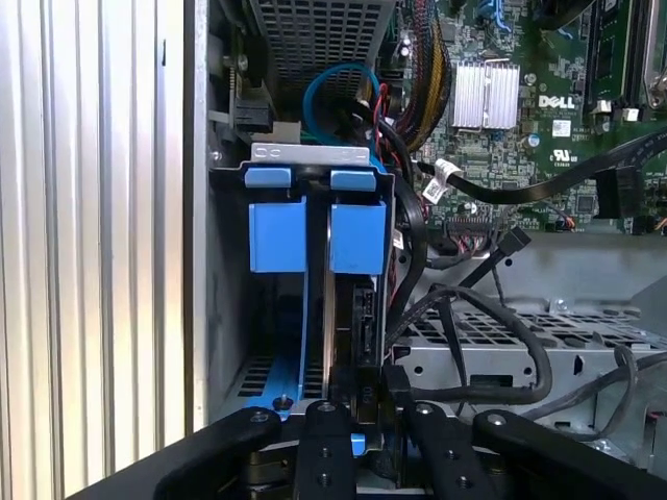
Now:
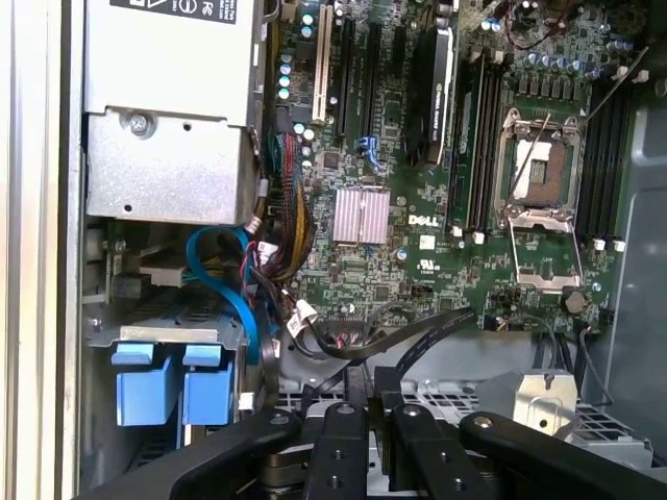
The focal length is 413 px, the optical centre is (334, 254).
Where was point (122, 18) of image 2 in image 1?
out of view
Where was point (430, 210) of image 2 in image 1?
[565, 89]
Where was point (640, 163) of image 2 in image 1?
out of view
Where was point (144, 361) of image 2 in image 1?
[283, 183]
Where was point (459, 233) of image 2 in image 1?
[607, 108]
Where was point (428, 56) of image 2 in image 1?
out of view
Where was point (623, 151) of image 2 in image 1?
out of view
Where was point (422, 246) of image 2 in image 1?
[556, 133]
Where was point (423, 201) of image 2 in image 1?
[556, 78]
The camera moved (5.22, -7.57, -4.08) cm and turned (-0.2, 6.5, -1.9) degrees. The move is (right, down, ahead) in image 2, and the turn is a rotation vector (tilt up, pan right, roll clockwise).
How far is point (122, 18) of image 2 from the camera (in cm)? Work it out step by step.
Match in image 1: out of view, so can't triangulate
Estimated depth ~ 16.4 cm
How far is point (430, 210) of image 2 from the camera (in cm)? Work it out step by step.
Match in image 1: (565, 89)
Lens distortion: small
With the camera's turn undone = (565, 89) rotated by (0.2, -6.5, 1.9) degrees = (512, 103)
Shift in y = 103 - 210 = -107 px
Pixels from centre = 103 - 254 = -151 px
Depth = (focal length * move down - pixels from centre * move ahead) / shift = (413 * (-7.57) - (-151) * (-4.08)) / (-107) = (-3126.41 - 616.08) / (-107) = -3742.49 / (-107) = 35.0 cm
